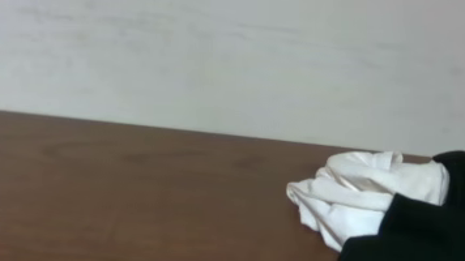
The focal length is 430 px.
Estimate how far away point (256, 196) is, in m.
0.480
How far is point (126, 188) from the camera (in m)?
0.462
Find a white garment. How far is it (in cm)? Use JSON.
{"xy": [342, 199], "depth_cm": 39.8}
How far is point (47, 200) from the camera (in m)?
0.424
